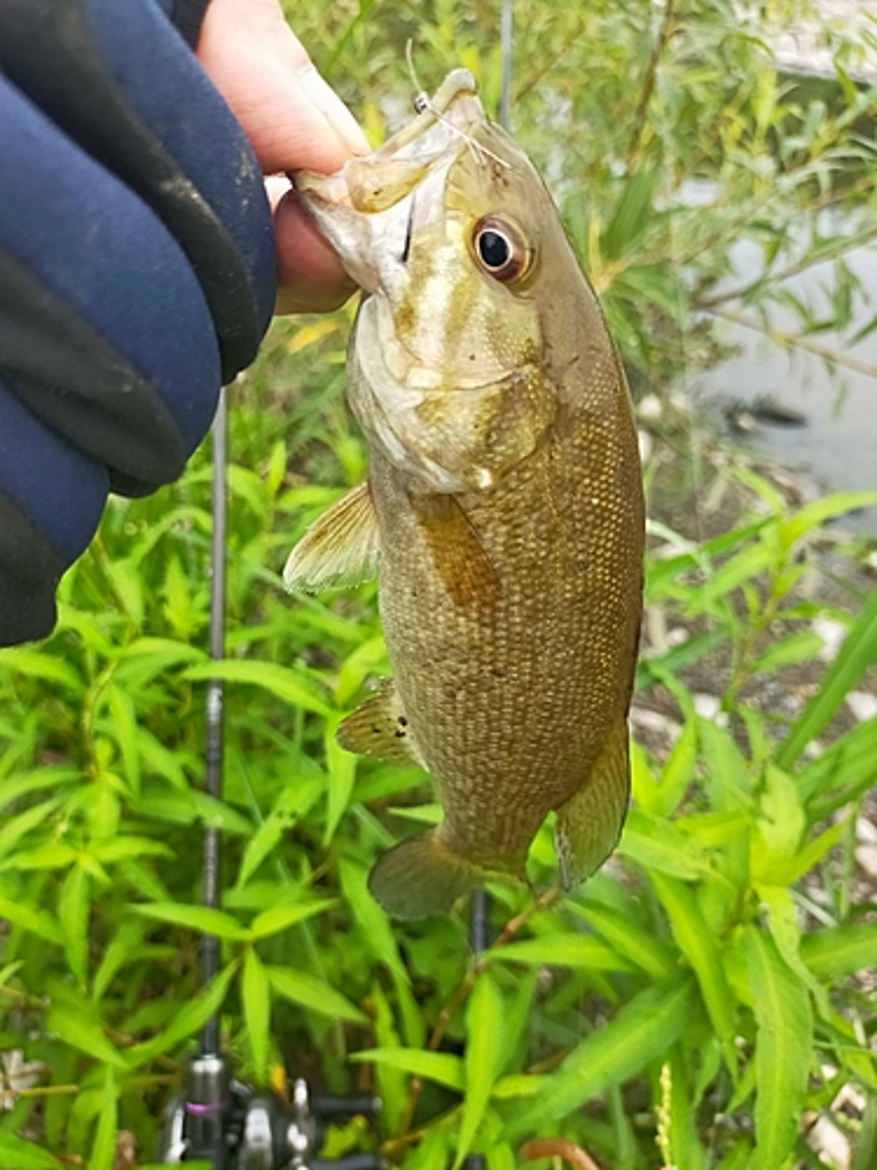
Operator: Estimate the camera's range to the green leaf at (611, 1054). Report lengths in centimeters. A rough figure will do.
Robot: About 59 centimeters.
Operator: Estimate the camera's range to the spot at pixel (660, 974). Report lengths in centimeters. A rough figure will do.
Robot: About 61 centimeters.
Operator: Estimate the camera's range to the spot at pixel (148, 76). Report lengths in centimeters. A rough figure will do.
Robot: About 45 centimeters.
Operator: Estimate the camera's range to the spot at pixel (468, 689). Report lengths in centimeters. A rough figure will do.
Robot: About 60 centimeters.
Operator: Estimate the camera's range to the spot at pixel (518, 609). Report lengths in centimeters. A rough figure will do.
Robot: About 58 centimeters.
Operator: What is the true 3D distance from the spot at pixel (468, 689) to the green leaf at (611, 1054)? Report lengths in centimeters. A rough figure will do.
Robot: About 15 centimeters.
